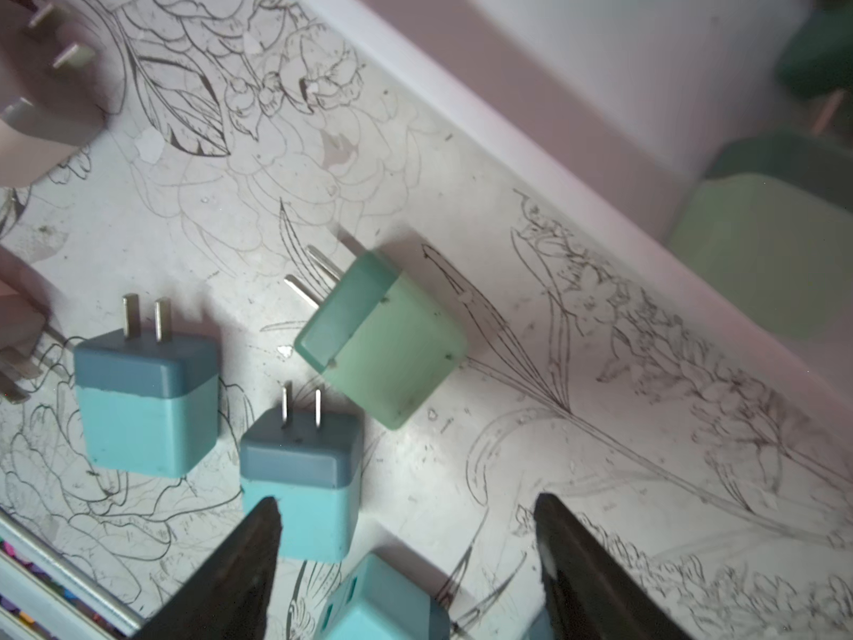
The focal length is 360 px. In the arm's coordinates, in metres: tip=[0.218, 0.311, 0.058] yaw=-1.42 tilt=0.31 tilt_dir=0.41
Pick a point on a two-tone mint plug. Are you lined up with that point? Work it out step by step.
Two-tone mint plug: pixel (381, 341)
Spot straight below the gripper: (421, 424)
Error right in the image: about -0.011 m
Error up in the image: about 0.039 m
Image right, in the arm's axes = (cos(yaw), sin(yaw)) = (cos(-1.42), sin(-1.42)) = (0.150, -0.989)
Image up, in the arm's axes = (-sin(yaw), cos(yaw)) = (0.989, 0.150)
Move = error right * image right + error up * image up = -0.011 * (0.150, -0.989) + 0.039 * (0.989, 0.150) = (0.037, 0.017) m
Goal = tip + move = (0.218, 0.311) + (0.037, 0.017) = (0.255, 0.328) m
Length of the move = sqrt(0.037^2 + 0.017^2) = 0.041 m
Lined up (within 0.02 m)? 0.041 >= 0.02, so no
